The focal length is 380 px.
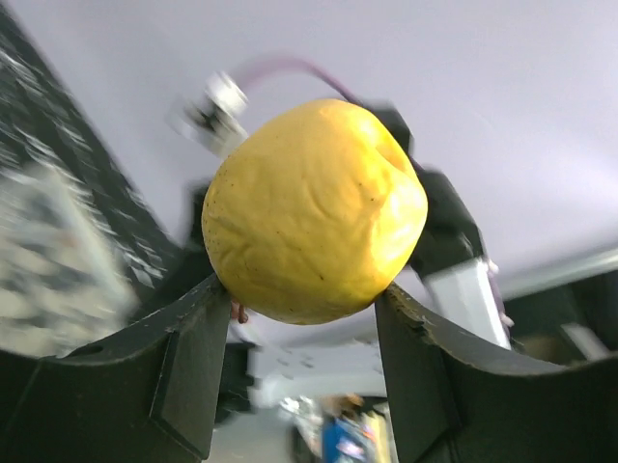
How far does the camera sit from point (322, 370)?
440 mm

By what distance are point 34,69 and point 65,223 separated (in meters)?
0.22

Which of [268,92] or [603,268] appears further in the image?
[603,268]

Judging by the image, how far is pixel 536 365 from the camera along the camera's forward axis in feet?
0.22

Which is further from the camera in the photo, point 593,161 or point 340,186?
point 593,161

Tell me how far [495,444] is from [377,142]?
80 mm

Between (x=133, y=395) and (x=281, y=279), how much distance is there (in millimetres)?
55

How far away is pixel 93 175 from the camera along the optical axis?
0.53 metres

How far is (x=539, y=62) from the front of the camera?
21.33 inches

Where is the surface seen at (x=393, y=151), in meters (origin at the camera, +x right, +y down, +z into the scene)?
(0.025, -0.025, 0.113)

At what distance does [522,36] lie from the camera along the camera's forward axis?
52.6cm

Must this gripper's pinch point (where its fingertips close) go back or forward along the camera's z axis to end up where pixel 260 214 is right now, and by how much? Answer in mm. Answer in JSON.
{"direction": "back", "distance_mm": 43}

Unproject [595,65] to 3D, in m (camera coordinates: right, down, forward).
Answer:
(0.415, -0.248, 0.543)

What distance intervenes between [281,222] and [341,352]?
383 millimetres

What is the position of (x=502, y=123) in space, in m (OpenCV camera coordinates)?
(0.302, -0.175, 0.587)

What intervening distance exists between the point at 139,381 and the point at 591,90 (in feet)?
2.34

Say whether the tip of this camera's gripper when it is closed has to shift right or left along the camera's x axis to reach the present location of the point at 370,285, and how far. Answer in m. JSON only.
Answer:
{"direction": "right", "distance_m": 0.020}

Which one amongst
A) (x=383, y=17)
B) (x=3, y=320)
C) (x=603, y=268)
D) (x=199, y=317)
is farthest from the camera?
(x=603, y=268)

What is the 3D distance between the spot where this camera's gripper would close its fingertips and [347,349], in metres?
0.34

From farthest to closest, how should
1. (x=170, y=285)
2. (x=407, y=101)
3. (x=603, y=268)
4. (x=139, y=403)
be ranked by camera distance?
1. (x=603, y=268)
2. (x=407, y=101)
3. (x=170, y=285)
4. (x=139, y=403)

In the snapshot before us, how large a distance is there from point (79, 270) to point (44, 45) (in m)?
0.34

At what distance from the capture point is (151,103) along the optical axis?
0.59 meters

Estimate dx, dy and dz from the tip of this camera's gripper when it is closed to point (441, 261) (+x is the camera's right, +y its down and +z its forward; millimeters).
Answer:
(105, 2, 147)

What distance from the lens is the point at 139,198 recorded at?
617 millimetres

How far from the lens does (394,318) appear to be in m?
0.11

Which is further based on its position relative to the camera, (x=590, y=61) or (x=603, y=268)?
(x=603, y=268)

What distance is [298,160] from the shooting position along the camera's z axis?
104mm
